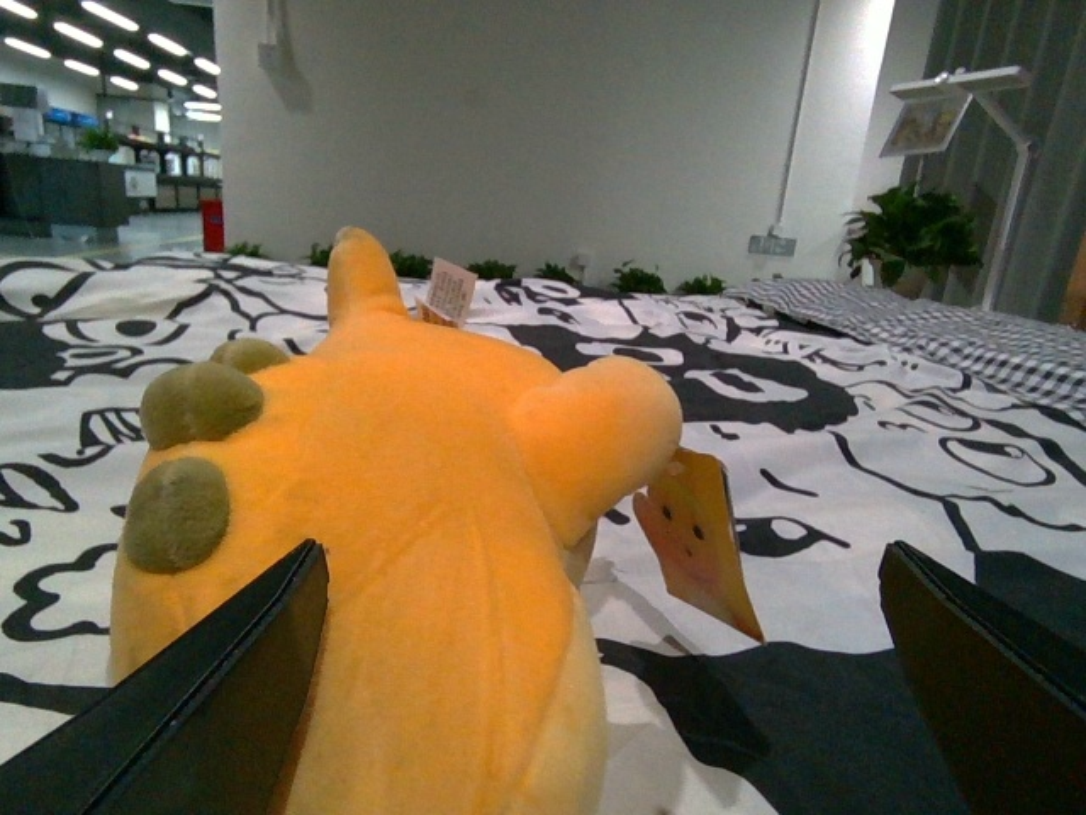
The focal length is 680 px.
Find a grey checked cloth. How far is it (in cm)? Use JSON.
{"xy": [951, 331], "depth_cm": 97.5}
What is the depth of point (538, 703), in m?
0.118
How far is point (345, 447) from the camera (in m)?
0.135
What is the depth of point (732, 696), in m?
0.230
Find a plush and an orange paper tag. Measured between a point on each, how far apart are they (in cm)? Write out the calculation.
Plush: pixel (389, 544), depth ≈ 12.3 cm
Orange paper tag: pixel (696, 544), depth ≈ 23.7 cm
Offset in the image plane ≈ 8.5 cm
Depth offset = 23.7 − 12.3 = 11.4 cm
Total distance = √(offset in the image plane² + depth offset²) = √(8.5² + 11.4²) = 14.2 cm
